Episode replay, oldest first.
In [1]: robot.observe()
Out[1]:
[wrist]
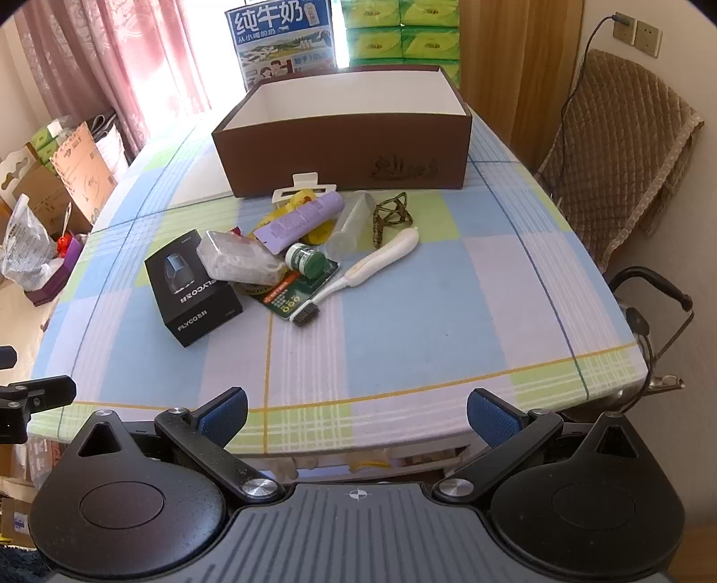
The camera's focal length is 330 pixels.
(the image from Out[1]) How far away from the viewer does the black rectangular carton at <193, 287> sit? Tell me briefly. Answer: 32.3 cm or so.
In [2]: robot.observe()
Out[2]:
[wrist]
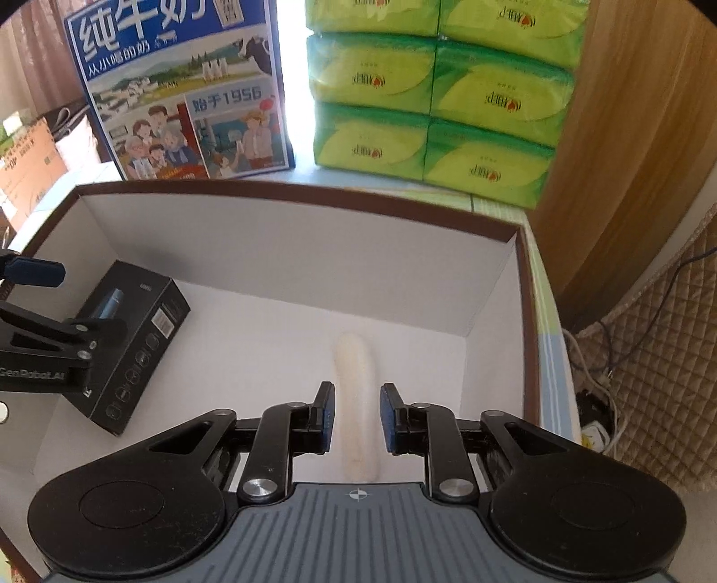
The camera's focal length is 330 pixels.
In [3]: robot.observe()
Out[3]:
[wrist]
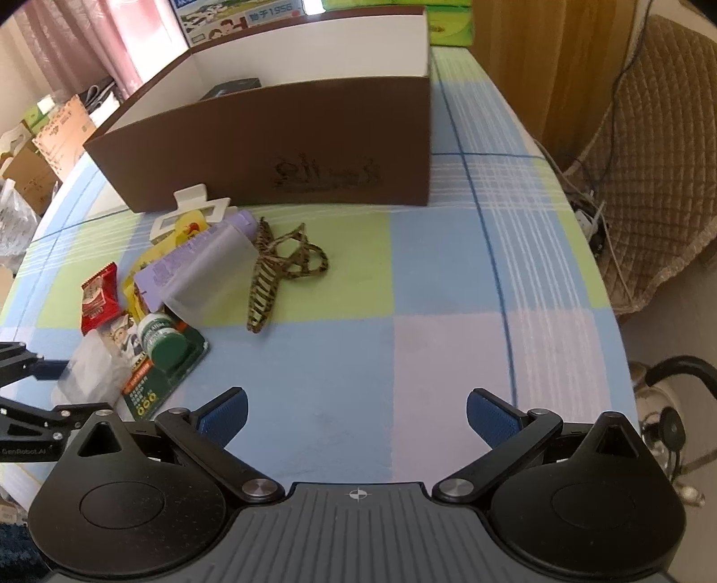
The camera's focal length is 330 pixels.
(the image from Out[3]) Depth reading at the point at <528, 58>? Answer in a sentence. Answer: The point at <528, 58> sits about 53.0 cm away.
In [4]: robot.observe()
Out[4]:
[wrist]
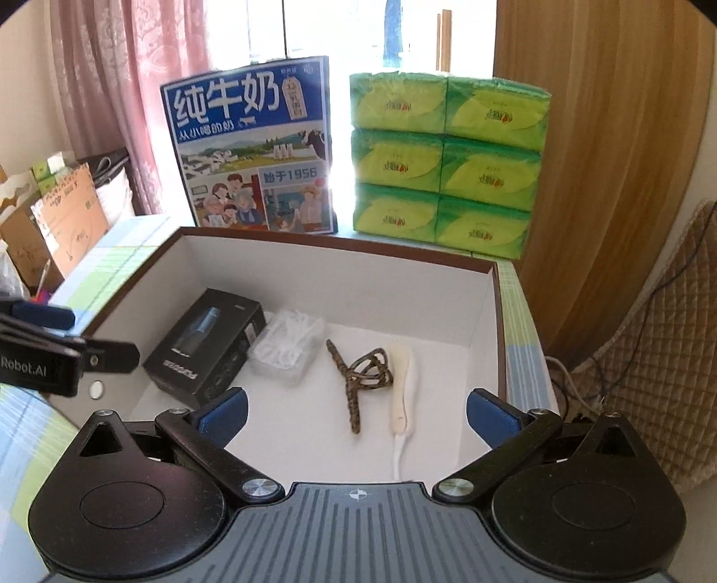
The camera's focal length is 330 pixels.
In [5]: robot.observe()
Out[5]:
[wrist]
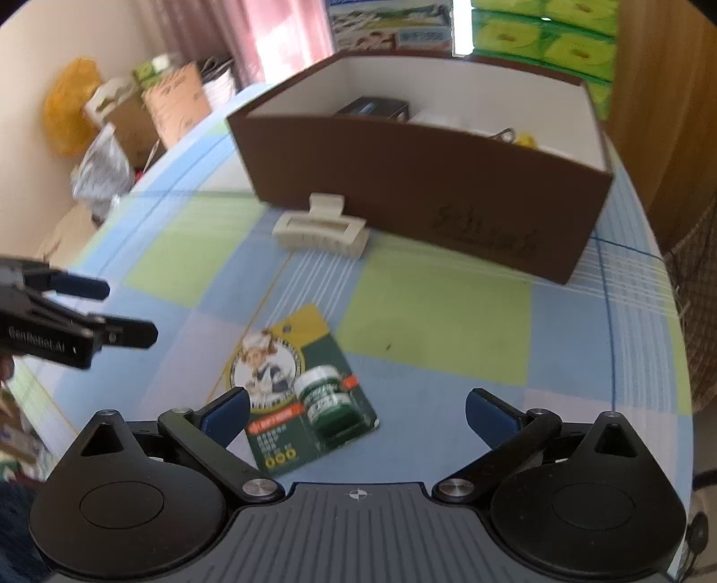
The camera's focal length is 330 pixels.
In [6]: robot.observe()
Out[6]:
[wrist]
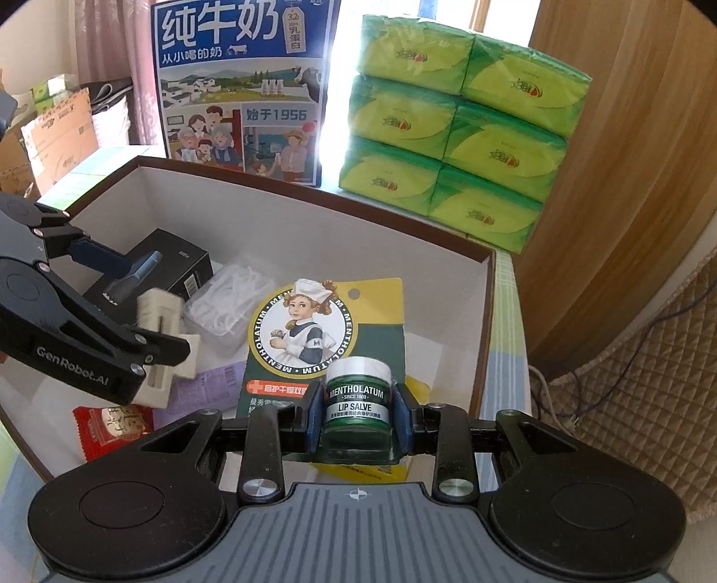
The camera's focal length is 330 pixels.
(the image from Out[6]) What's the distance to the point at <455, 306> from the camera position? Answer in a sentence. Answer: That's 26.4 cm.
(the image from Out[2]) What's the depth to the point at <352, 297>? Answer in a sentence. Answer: It's roughly 24.4 cm from the lens.
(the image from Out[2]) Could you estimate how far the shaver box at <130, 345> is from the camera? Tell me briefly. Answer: Maybe 20.5 cm.
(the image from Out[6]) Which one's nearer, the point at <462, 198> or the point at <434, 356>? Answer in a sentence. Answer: The point at <434, 356> is closest.
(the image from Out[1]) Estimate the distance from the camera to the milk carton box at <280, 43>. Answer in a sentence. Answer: I'd say 55.5 cm.
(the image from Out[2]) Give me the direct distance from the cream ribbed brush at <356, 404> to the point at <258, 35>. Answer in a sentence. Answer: My estimate is 34.3 cm.
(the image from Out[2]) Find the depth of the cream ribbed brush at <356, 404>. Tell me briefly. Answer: 21.9 cm or so.
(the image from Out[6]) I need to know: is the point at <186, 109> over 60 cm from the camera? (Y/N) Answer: N
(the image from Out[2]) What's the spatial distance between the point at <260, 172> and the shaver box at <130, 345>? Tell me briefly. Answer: Estimated: 26.5 cm.
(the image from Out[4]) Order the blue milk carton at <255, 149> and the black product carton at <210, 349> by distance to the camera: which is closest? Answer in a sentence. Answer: The nearer one is the black product carton.
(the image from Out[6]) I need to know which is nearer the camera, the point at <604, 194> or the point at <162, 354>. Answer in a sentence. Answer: That would be the point at <162, 354>.
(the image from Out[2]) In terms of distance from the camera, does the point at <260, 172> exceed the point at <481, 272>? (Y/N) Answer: Y
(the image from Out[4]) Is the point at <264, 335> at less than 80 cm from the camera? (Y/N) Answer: Y
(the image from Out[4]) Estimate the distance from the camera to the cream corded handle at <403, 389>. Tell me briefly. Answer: Somewhere near 31.6 cm.
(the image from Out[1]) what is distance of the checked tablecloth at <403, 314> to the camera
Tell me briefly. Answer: Estimated at 33.6 cm.
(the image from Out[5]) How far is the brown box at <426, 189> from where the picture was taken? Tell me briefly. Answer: Looks like 25.2 cm.
